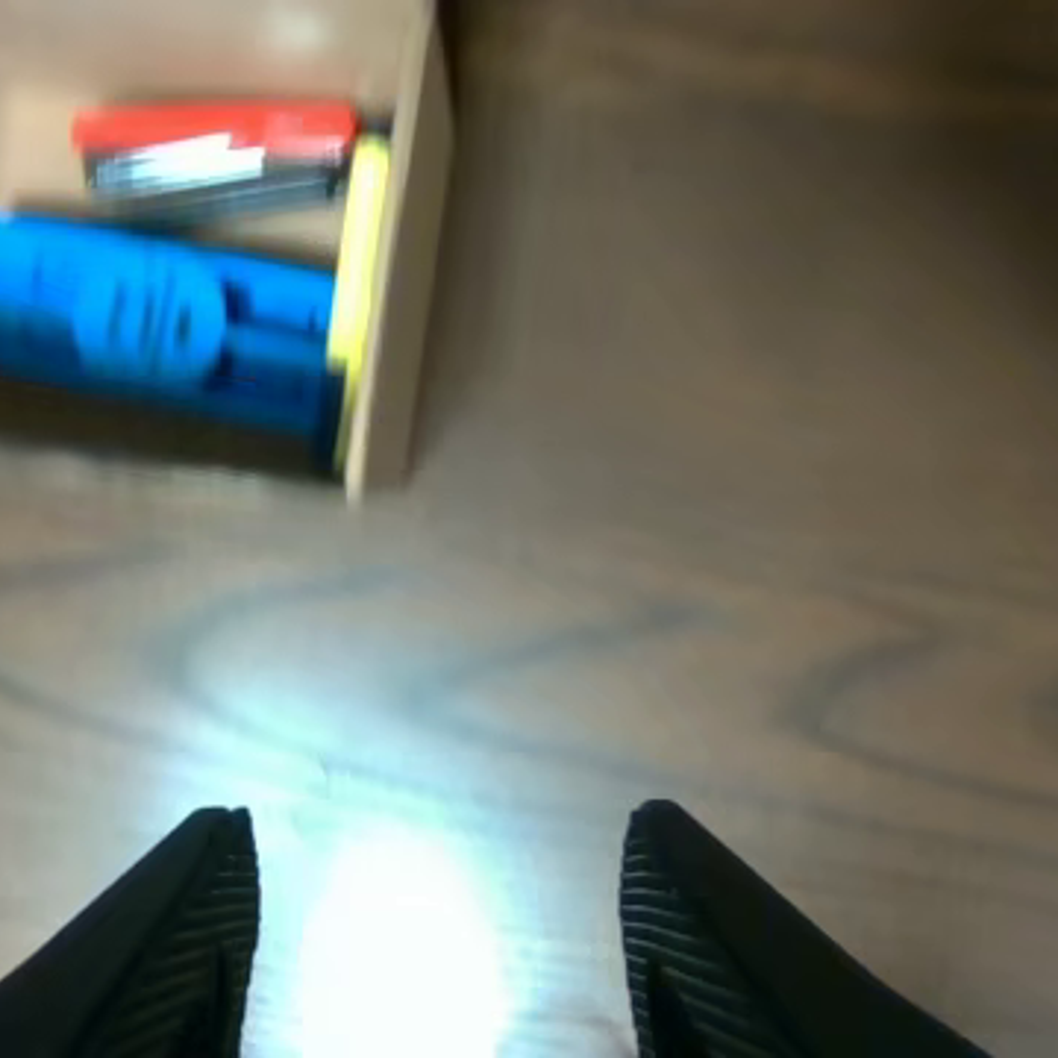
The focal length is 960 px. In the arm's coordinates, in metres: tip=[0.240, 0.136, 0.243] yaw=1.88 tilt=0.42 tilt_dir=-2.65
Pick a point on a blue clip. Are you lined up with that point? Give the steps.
Blue clip: at (180, 324)
Spot straight below the gripper: (496, 607)
Error right in the picture ~ -0.108 m
Error up in the picture ~ 0.100 m
Picture right, in the arm's axes = (cos(yaw), sin(yaw)) = (cos(1.88), sin(1.88)) = (-0.304, 0.953)
Picture up, in the arm's axes = (-sin(yaw), cos(yaw)) = (-0.953, -0.304)
Move = error right * picture right + error up * picture up = -0.108 * (-0.304, 0.953) + 0.100 * (-0.953, -0.304) = (-0.062, -0.133) m
Goal = tip + move = (0.240, 0.136) + (-0.062, -0.133) = (0.178, 0.003) m
Length of the move = sqrt((-0.062)**2 + (-0.133)**2) = 0.147 m
Lined up (within 0.02 m)? 0.147 >= 0.02, so no
